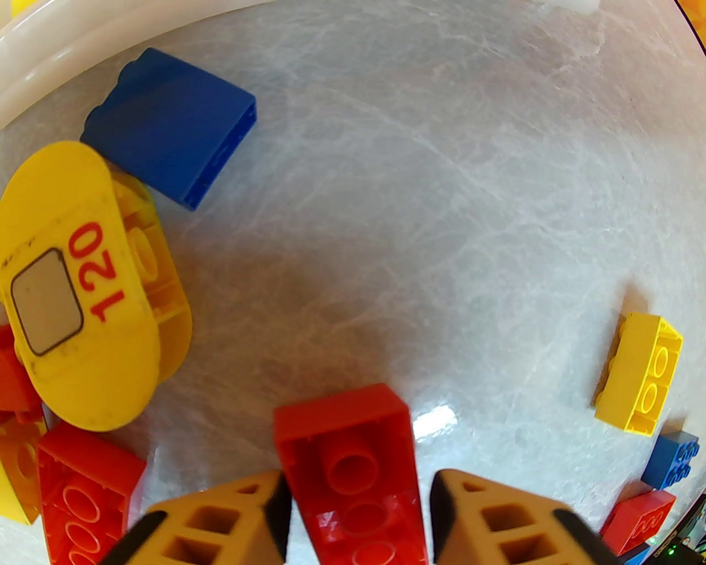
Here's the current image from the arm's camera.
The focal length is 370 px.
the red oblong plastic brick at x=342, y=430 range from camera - 8 centimetres.
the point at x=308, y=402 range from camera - 10 centimetres.
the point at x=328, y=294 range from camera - 10 centimetres.
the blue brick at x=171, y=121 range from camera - 7 centimetres.
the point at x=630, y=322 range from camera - 12 centimetres.
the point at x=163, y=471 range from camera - 9 centimetres.
